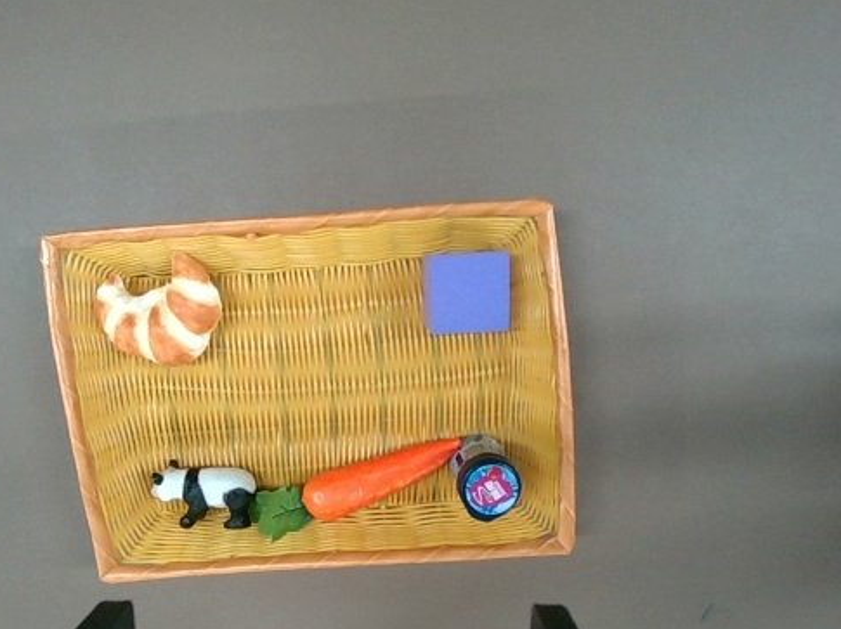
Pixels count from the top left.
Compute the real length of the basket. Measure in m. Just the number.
0.398
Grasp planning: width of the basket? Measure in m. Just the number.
0.280
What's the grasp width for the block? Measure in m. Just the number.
0.066
